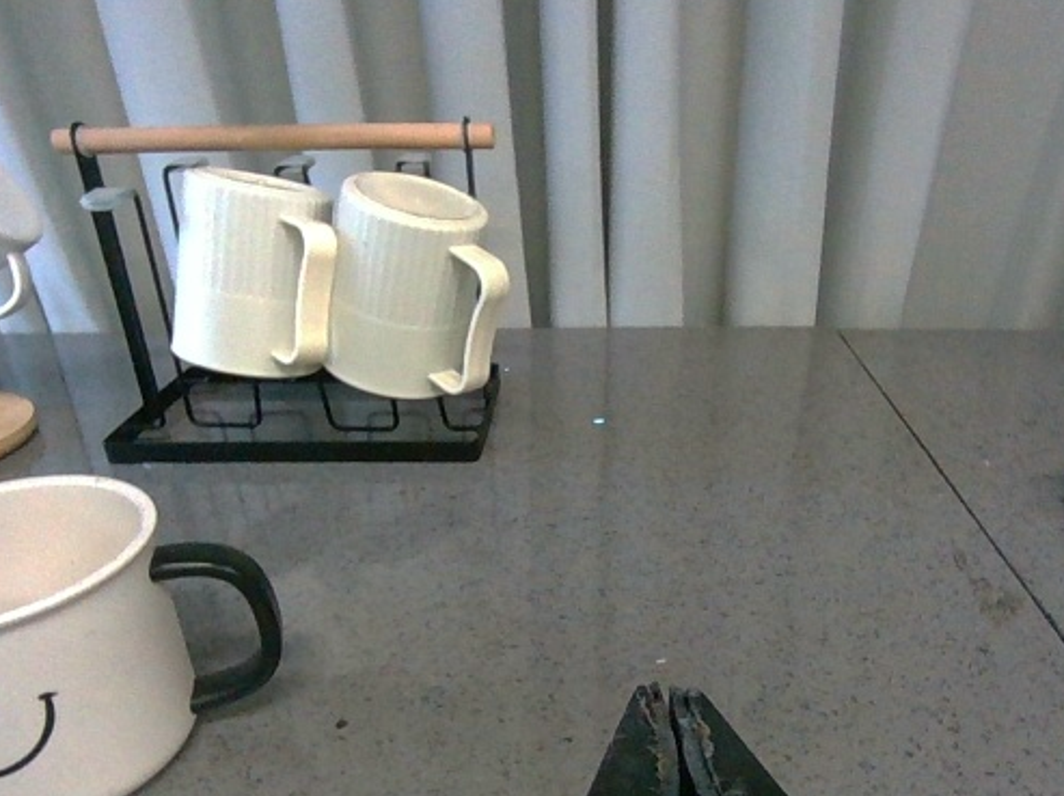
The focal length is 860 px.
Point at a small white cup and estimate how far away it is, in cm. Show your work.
Pixel: (255, 238)
Endpoints: (248, 376), (261, 176)
Size in pixels = sqrt((261 - 248)^2 + (376 - 176)^2) = 200 px
True size: about 10.1 cm
Depth = focal length * true size / size in pixels = 860 * 10.1 / 200 = 43.4 cm
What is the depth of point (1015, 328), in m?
0.76
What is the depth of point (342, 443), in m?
0.50
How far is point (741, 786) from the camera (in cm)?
7.9
